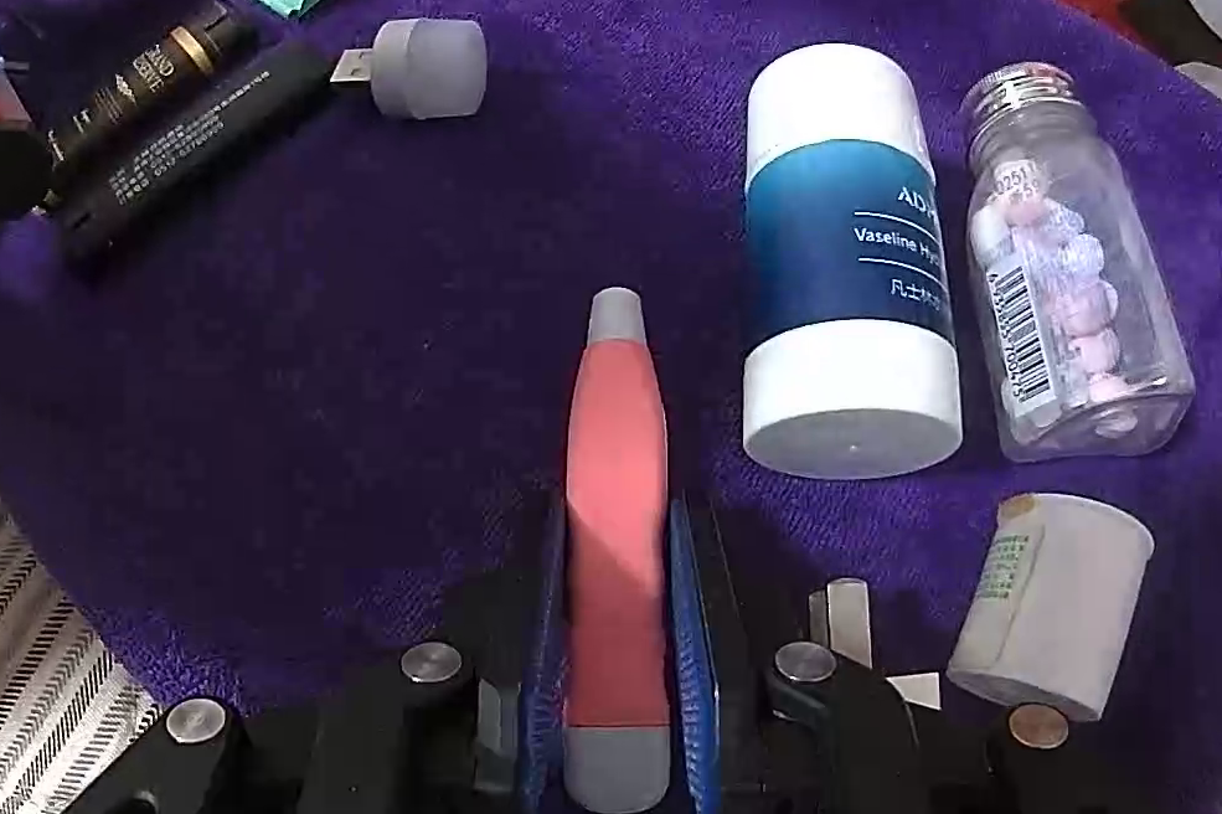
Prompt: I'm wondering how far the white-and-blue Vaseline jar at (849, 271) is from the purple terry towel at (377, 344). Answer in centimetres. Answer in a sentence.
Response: The 3D distance between the purple terry towel at (377, 344) and the white-and-blue Vaseline jar at (849, 271) comes to 8.9 centimetres.

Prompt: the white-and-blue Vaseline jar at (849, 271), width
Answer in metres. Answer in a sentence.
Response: To fit around the white-and-blue Vaseline jar at (849, 271), the fingers should spread 0.033 metres.

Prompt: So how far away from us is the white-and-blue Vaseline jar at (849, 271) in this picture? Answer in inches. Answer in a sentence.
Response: Relative to the camera, the white-and-blue Vaseline jar at (849, 271) sits at a depth of 4.4 inches.

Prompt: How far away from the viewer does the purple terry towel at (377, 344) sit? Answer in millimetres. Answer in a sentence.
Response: From where the picture was taken, the purple terry towel at (377, 344) is about 144 millimetres away.

